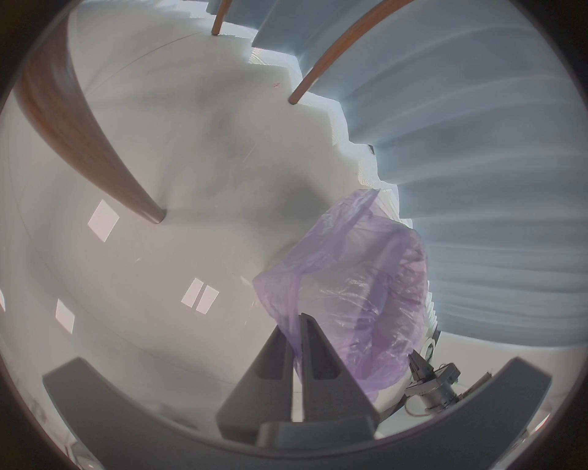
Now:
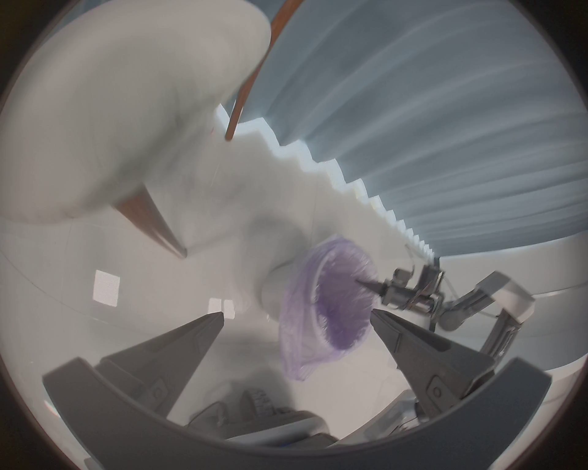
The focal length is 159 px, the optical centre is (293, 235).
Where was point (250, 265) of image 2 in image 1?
[250, 274]
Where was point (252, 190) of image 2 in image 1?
[295, 174]
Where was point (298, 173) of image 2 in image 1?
[355, 181]
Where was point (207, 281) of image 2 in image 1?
[178, 271]
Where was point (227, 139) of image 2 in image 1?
[290, 101]
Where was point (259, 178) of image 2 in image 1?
[310, 164]
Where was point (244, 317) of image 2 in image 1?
[211, 341]
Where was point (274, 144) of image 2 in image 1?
[341, 135]
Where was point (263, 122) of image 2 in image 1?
[338, 106]
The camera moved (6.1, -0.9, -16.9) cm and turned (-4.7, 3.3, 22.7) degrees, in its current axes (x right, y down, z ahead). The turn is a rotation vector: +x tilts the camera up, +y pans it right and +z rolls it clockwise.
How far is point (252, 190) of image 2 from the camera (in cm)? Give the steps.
Same point in image 1: (295, 174)
Lens distortion: small
With the camera's turn undone = (295, 174) rotated by (4.7, -3.3, -22.7) degrees = (259, 164)
Disparity in y = 164 - 190 = -26 px
Pixels from centre = 164 - 235 = -71 px
Depth = (focal length * move down - pixels from centre * move ahead) / disparity = (159 * (-0.9) - (-71) * (-16.9)) / (-26) = (-143.1 - 1199.9) / (-26) = -1343 / (-26) = 51.7 cm
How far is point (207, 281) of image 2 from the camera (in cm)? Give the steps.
Same point in image 1: (178, 271)
Lens distortion: too large to triangulate
Estimated depth ~ 40.7 cm
